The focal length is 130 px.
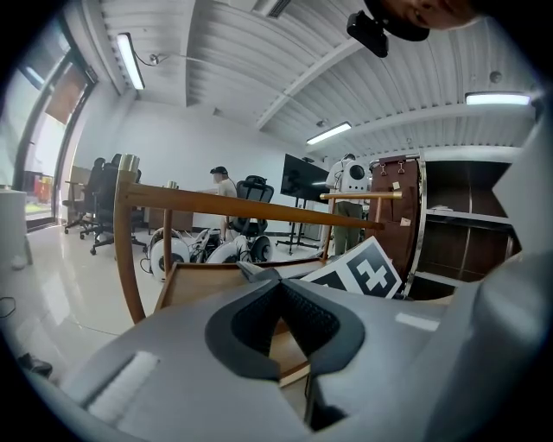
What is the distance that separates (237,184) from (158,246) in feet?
3.63

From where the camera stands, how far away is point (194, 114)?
2091mm

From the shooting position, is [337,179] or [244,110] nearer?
[337,179]

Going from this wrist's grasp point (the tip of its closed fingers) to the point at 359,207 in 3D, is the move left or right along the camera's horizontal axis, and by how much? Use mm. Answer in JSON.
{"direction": "right", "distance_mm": 1066}

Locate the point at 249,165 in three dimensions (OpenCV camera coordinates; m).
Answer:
(-0.627, -1.221, 2.875)

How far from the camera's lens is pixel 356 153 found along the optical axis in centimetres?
348.0

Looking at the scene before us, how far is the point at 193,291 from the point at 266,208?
11.18 inches

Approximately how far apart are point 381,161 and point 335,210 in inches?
43.27

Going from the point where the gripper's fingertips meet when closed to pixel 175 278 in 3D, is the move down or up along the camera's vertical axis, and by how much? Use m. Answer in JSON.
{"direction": "down", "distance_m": 0.110}

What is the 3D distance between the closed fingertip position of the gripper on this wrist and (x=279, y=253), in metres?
2.08

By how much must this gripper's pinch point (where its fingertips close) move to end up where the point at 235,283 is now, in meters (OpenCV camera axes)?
(-0.123, 0.134, 0.227)

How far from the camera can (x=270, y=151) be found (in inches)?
123.25

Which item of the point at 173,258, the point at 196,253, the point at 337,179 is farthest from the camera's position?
the point at 337,179

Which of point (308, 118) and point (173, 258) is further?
point (308, 118)

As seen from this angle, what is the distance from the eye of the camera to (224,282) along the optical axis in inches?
12.96

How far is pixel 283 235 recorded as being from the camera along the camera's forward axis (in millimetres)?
3525

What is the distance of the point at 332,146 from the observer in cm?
342.3

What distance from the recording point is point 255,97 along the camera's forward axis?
198.3cm

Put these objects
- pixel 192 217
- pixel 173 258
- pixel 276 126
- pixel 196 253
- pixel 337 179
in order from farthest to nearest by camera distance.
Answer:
pixel 276 126 > pixel 192 217 > pixel 337 179 > pixel 196 253 > pixel 173 258

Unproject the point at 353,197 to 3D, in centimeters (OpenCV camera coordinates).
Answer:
(33.9, -9.0, 51.8)

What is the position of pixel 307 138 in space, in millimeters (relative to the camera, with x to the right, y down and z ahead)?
(867, -2229, 3283)

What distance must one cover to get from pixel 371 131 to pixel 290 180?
7.315ft

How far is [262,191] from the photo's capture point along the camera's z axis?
1.70m

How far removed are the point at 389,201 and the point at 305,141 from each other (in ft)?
11.82

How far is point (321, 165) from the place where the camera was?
4247 millimetres

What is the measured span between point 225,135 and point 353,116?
279.5 centimetres

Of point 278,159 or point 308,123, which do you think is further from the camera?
point 278,159
